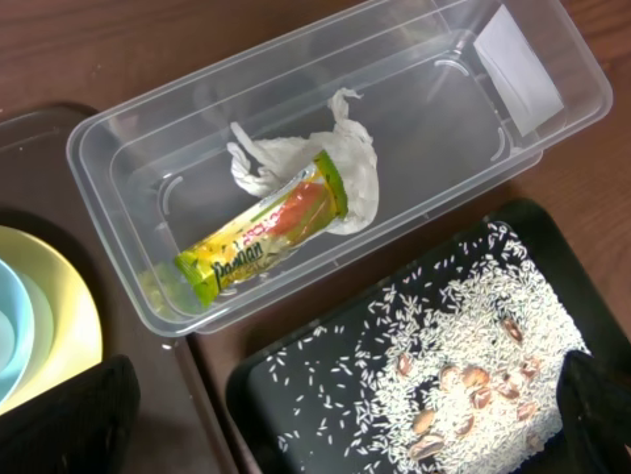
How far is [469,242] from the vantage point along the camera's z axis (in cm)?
34.5

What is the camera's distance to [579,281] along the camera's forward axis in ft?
1.09

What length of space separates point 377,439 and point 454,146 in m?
0.24

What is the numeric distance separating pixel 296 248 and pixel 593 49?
344 millimetres

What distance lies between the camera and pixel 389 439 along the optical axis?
0.32 metres

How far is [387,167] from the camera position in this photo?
355 millimetres

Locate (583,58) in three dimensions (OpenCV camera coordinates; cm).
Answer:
(17.6, -11.7, 26.8)

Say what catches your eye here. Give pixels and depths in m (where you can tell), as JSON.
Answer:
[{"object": "white label", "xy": [515, 59], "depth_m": 0.320}, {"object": "clear tub", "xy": [120, 132]}, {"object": "wrapper", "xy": [267, 231], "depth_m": 0.309}, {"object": "yellow plate", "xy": [69, 316], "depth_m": 0.306}]

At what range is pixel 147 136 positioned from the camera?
0.28m

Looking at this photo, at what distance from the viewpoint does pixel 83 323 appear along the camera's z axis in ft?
1.01

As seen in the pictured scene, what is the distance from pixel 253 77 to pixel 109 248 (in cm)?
13.7

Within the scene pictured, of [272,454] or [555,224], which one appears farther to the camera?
[555,224]

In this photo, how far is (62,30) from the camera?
367 millimetres

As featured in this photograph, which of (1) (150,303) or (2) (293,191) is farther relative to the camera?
(2) (293,191)

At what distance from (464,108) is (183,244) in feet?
0.86

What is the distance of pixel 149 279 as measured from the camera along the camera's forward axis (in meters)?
0.24

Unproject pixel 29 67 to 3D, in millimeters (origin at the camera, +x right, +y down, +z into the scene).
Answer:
(-234, -139, 360)

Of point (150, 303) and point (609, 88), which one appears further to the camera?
point (609, 88)
